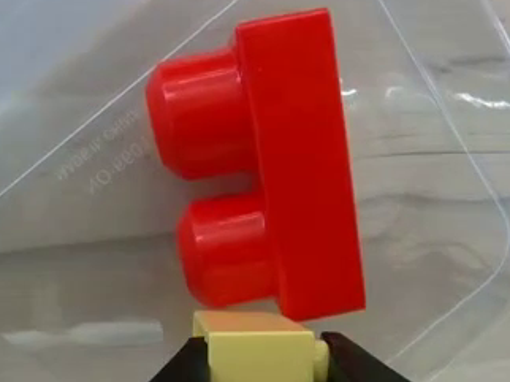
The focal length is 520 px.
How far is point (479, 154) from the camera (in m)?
0.152
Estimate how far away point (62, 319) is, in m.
0.141
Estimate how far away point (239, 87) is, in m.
0.114
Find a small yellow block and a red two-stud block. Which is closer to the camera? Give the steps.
Small yellow block: pixel (265, 351), depth ≈ 9.2 cm
Red two-stud block: pixel (243, 100), depth ≈ 11.4 cm
Depths: 9.2 < 11.4
Answer: small yellow block
